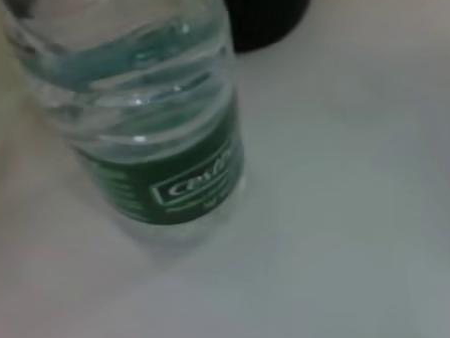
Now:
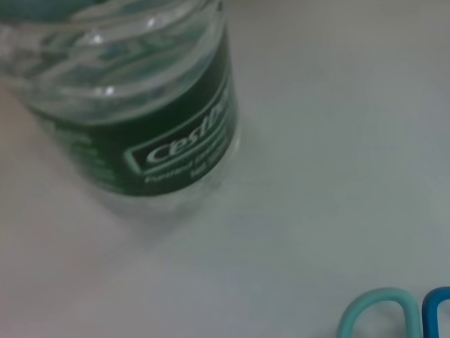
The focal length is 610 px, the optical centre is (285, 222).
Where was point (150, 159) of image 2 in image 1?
[171, 192]
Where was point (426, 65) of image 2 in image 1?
[409, 119]
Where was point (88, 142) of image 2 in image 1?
[122, 178]
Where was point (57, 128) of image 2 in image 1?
[98, 166]
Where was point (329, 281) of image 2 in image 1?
[320, 303]
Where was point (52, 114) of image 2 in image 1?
[95, 155]
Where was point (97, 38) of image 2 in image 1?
[138, 101]
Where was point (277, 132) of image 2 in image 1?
[279, 173]
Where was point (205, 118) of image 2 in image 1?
[217, 160]
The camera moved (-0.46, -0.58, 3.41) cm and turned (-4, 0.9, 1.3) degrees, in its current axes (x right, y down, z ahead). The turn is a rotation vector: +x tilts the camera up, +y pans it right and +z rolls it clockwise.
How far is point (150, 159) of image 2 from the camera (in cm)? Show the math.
Same point in image 1: (171, 192)
Lens distortion: small
Corrected for the turn = (171, 192) rotated by (4, -0.9, -1.3) degrees = (159, 152)
Disparity in x = 159 - 150 = 9 px, too small to triangulate
Depth by eye ≈ 17.1 cm
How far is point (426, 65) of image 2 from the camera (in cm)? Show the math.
Same point in image 1: (409, 119)
Lens distortion: small
Corrected for the turn = (409, 119) rotated by (4, -0.9, -1.3) degrees = (398, 72)
Disparity in x = 398 - 426 = -28 px
Pixels from centre = 398 - 285 = 113 px
Depth = (focal length * move right - pixels from centre * move ahead) / disparity = (610 * (-0.46) - 113 * 3.41) / (-28) = (-280.6 - 385.33) / (-28) = -665.93 / (-28) = 23.8 cm
